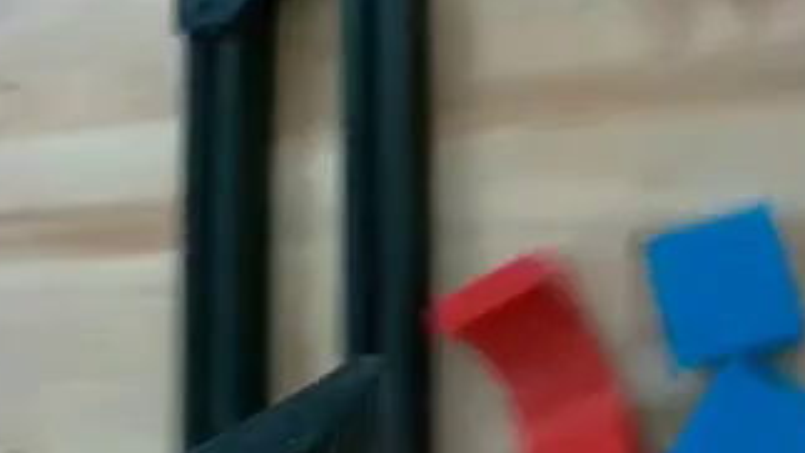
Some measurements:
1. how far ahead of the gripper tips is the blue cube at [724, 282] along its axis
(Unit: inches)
3.0
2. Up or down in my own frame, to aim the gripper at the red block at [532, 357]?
down
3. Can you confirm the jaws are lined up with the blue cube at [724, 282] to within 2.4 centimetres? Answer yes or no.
no
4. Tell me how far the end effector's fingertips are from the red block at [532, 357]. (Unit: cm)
9.8
